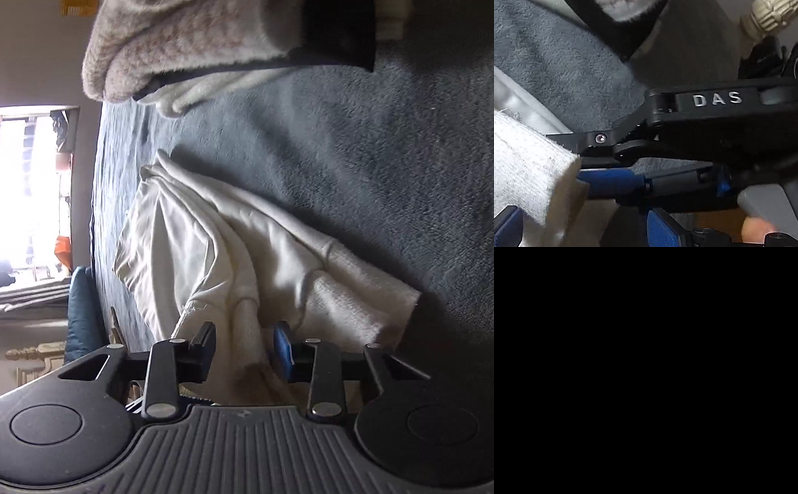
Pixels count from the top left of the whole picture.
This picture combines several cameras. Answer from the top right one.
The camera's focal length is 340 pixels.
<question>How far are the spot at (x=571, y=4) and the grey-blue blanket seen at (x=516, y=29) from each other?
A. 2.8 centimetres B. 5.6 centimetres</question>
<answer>B</answer>
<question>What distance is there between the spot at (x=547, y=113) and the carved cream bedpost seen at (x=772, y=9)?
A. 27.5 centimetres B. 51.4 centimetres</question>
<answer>B</answer>
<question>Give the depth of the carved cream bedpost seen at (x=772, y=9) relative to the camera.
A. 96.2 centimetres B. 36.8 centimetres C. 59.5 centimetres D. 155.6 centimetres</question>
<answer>C</answer>
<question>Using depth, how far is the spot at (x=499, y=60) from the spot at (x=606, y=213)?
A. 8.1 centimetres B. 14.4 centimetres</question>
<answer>B</answer>
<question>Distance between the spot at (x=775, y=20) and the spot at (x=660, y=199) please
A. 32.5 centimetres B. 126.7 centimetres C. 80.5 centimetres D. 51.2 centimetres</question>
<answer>D</answer>
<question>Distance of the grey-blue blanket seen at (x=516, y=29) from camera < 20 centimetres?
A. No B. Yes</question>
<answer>A</answer>
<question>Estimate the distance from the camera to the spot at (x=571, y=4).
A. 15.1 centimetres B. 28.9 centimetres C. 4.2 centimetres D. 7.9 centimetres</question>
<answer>B</answer>
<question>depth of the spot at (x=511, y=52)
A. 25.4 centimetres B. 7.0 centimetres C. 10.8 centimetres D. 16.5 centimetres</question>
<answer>A</answer>
